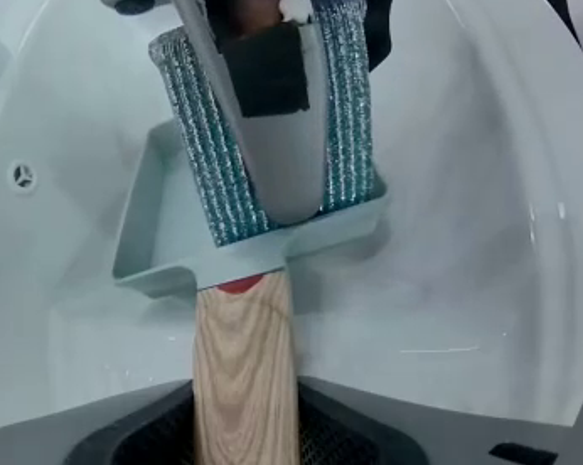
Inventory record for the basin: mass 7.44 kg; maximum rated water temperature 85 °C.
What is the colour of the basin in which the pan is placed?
White

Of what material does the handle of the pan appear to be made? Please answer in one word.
Wood

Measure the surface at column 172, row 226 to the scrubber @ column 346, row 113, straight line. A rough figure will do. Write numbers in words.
One hundred fifty-two millimetres.

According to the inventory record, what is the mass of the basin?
7.44 kg

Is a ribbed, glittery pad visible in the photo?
Yes, it is.

